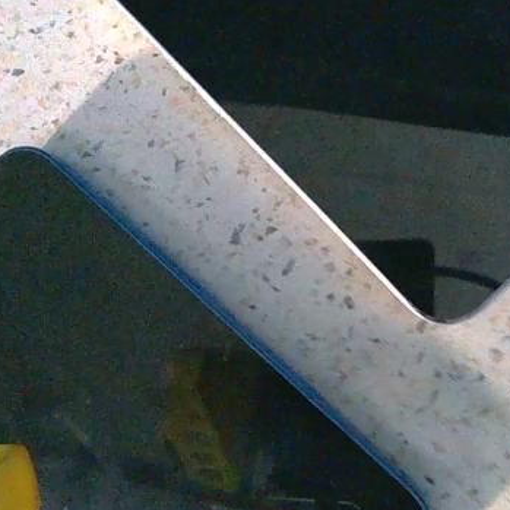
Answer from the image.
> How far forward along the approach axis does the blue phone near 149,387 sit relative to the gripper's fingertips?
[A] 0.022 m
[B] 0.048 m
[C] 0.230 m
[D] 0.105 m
B
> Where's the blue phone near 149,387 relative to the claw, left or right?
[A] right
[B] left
B
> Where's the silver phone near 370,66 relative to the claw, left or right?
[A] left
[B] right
B
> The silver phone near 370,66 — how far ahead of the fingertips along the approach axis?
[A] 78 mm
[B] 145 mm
A
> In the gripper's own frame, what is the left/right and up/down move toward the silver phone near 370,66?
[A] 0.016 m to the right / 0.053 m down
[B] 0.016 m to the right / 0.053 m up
B
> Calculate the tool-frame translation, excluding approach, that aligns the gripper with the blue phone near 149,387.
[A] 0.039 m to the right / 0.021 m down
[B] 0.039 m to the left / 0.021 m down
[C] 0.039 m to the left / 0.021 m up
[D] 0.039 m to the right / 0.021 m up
B
